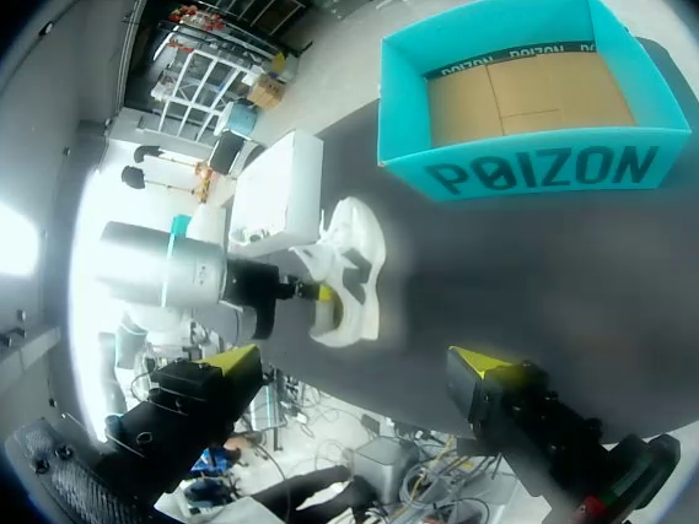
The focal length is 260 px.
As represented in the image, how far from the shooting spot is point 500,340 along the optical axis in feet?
1.053

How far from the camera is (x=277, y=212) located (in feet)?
2.513

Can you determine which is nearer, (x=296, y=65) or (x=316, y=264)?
(x=316, y=264)

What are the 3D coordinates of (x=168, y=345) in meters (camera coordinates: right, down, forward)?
(-2.895, 1.351, 3.269)

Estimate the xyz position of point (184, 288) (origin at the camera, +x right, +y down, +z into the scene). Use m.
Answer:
(-0.201, 0.034, 0.271)

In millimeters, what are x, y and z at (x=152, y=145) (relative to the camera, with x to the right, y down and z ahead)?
(-3645, -2104, 3397)

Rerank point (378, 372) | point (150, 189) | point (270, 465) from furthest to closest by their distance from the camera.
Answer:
point (150, 189), point (270, 465), point (378, 372)

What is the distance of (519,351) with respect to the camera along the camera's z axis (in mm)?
298

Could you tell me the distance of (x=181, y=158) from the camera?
382.7cm

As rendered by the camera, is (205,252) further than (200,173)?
No

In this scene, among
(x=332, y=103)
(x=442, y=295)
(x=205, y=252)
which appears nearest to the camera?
(x=205, y=252)

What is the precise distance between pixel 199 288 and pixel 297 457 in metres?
2.360

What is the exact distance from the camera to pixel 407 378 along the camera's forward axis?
0.423 meters

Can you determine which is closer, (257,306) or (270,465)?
(257,306)

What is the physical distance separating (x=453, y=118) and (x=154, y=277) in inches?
20.75

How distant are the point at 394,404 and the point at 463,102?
1.899ft

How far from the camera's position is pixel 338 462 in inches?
58.61

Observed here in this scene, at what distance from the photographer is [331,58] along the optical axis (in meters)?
2.144

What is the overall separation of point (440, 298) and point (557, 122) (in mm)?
354

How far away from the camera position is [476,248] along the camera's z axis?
365 mm

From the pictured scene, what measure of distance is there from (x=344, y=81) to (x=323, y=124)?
467mm

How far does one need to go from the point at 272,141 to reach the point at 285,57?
1343 mm

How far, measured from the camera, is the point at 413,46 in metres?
0.341
